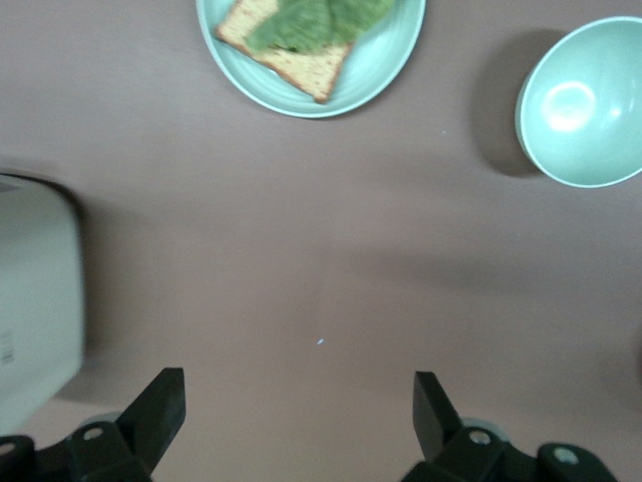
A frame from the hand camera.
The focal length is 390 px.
The spot at x=211, y=180 is how far from the spot at x=315, y=141?
A) 118 mm
B) 190 mm
A)
Along the viewing direction, how far away is the spot at x=211, y=180?
A) 220 mm
B) 412 mm
C) 1437 mm
D) 769 mm
B)
What's the depth to the spot at x=92, y=333?
A) 226 mm
B) 473 mm
C) 52 mm
D) 108 mm
B)
If you stretched a string from the spot at x=29, y=322 straight to the spot at x=92, y=333, how long would it be?
A) 116 mm
B) 18 mm
C) 34 mm
D) 63 mm
A)
How much distance separates the camera from the spot at x=566, y=52?
A) 698 mm
B) 335 mm
C) 77 mm
D) 160 mm
B)
Based on this photo, what's the distance between the spot at x=573, y=108 and the spot at x=566, y=52?
A) 96 mm
B) 55 mm
C) 168 mm
B)
From the camera, how far is the spot at x=315, y=141?
A) 185 mm
B) 395 mm
C) 844 mm
B)
